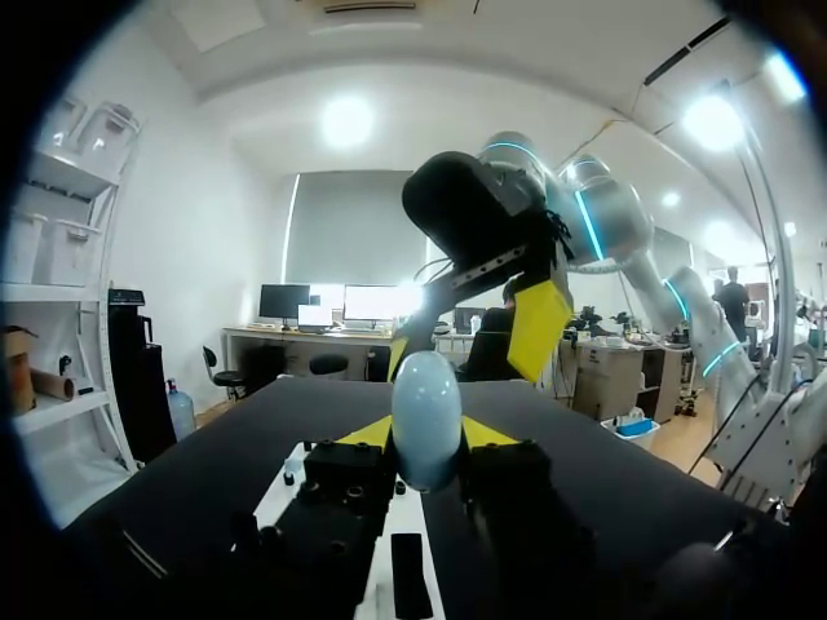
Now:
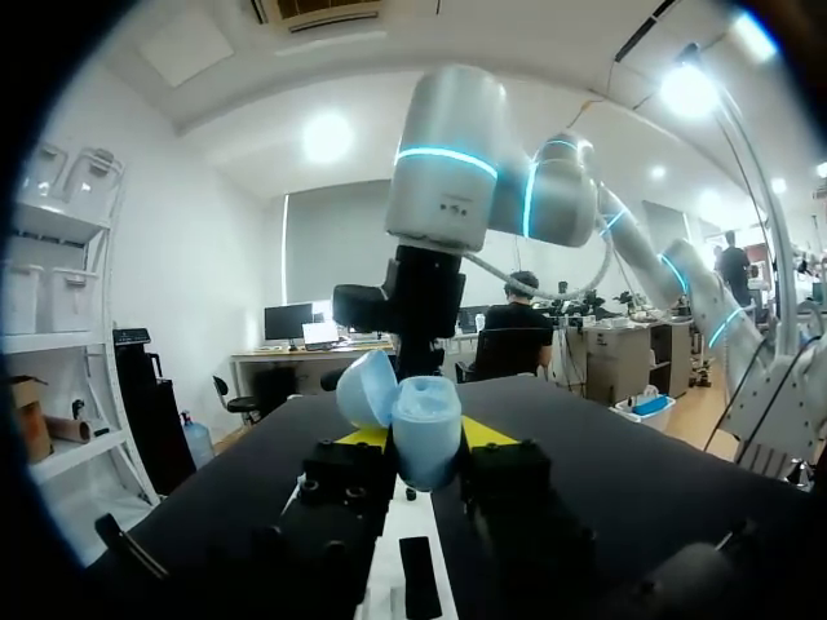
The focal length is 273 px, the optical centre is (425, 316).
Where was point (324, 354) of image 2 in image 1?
[317, 337]
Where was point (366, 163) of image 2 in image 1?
[385, 152]
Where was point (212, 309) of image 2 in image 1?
[210, 279]
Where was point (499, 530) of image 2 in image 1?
on the gripper
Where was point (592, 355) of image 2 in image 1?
[583, 371]
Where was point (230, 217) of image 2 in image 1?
[240, 189]
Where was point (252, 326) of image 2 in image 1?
[248, 301]
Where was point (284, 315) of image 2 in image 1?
[281, 294]
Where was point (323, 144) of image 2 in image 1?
[342, 127]
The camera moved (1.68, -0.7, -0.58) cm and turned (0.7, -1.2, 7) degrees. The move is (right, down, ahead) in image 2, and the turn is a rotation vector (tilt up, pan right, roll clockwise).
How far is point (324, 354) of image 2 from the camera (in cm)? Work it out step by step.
Same point in image 1: (317, 337)
Lens distortion: small
With the camera's turn undone = (317, 337) rotated by (-0.7, 1.2, -7) degrees = (327, 353)
Parallax in x = 327 - 324 = 3 px, too small to triangulate
Depth by eye ≈ 200.2 cm
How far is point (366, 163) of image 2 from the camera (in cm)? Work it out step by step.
Same point in image 1: (385, 152)
Lens distortion: too large to triangulate
Depth by eye ≈ 233.3 cm
